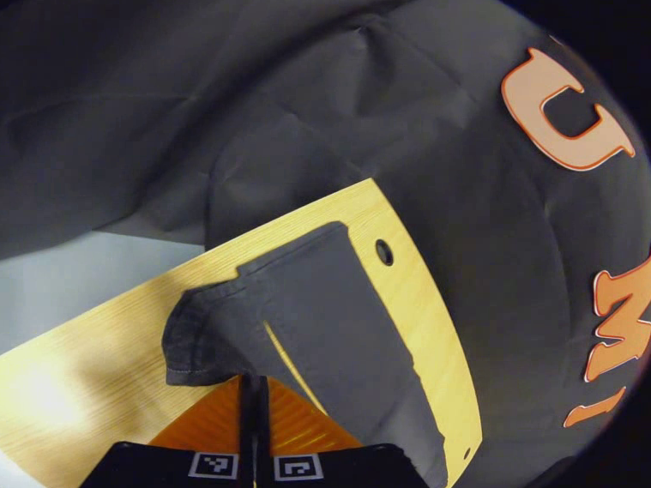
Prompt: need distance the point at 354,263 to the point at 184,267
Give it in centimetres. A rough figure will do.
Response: 26 centimetres

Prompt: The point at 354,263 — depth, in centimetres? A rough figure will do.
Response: 43 centimetres

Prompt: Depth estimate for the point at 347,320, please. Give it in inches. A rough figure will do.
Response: 15 inches

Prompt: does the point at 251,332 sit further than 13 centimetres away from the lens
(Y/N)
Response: Y

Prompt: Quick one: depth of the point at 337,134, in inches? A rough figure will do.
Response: 25 inches

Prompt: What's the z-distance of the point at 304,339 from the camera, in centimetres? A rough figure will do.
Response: 31 centimetres

